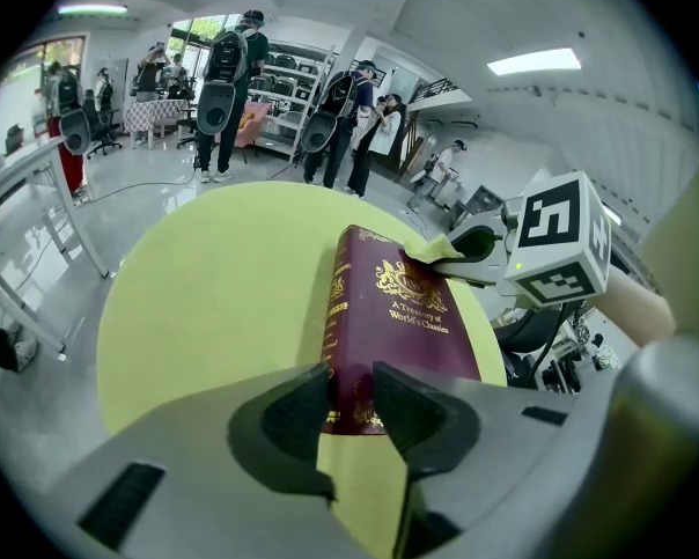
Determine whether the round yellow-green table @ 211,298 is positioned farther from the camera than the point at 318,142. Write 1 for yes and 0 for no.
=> 0
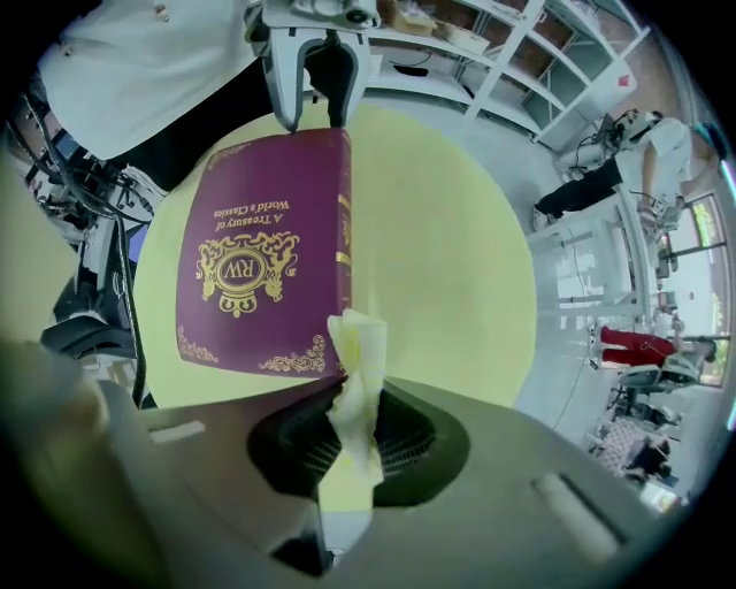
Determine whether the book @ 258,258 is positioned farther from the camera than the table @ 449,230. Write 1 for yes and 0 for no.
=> 0
